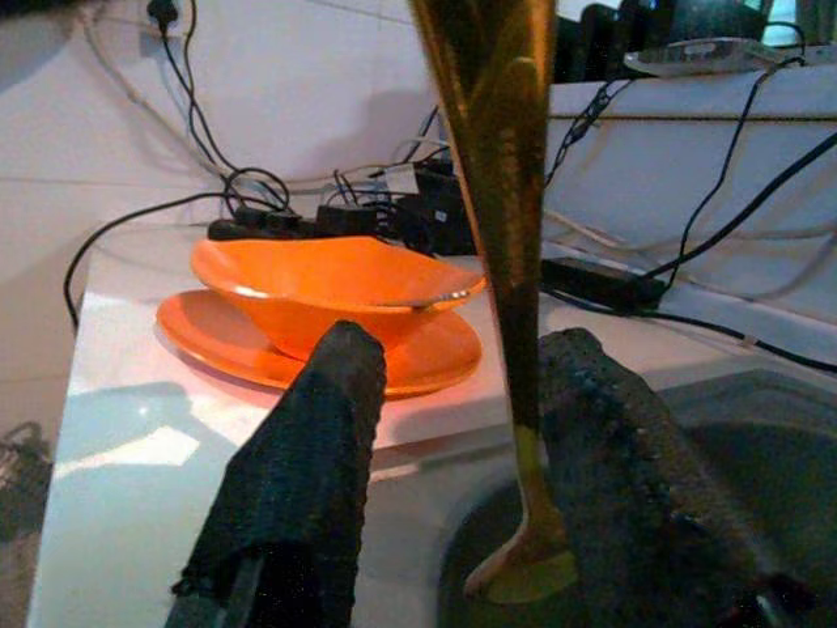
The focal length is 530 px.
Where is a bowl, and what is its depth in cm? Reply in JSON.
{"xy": [321, 284], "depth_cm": 42.4}
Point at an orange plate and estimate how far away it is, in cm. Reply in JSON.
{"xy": [442, 352], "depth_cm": 35.8}
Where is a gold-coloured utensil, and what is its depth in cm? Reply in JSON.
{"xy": [487, 101], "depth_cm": 5.8}
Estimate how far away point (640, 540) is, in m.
0.06
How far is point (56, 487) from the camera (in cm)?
21.7
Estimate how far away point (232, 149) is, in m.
0.74
